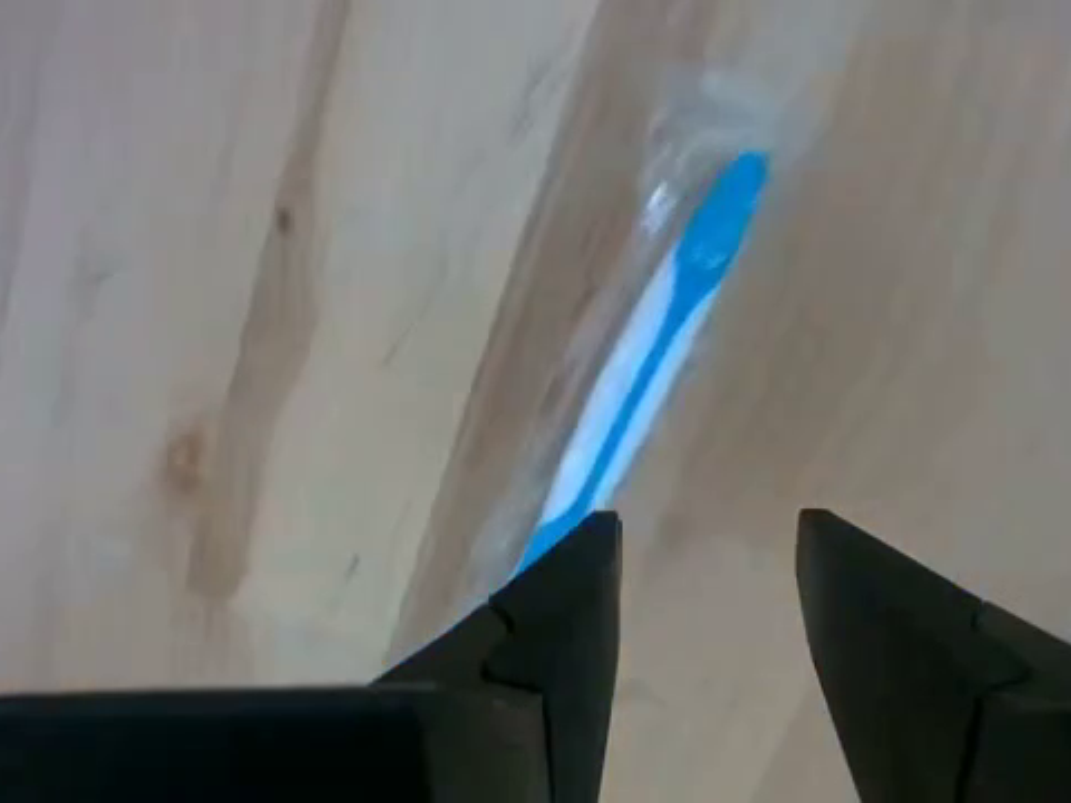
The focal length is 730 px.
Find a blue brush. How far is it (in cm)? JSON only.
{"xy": [643, 355], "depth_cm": 14.6}
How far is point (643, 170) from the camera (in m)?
0.138
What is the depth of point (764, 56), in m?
0.131
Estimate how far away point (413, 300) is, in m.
0.146
